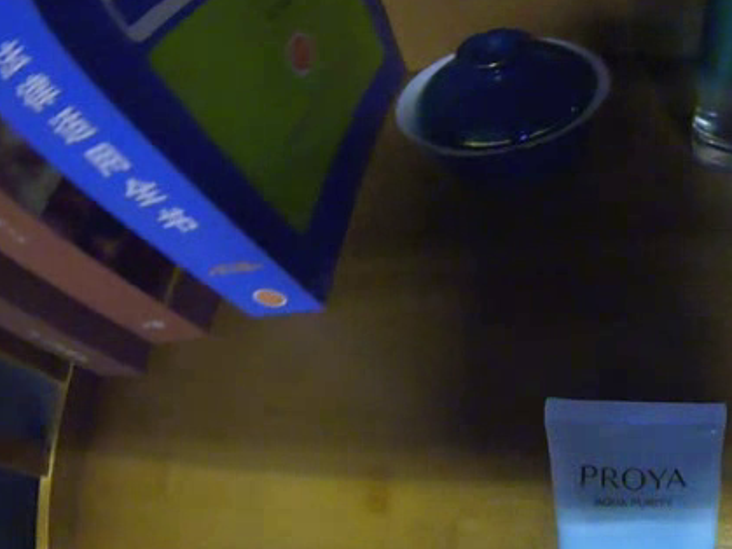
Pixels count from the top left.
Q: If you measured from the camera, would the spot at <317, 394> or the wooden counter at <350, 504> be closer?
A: wooden counter at <350, 504>
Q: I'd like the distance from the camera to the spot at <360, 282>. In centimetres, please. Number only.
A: 22.4
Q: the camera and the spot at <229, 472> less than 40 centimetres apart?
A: yes
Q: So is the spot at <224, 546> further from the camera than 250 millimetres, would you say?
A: no
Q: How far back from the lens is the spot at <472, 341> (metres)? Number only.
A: 0.189
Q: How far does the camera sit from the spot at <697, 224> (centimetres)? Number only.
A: 17.6
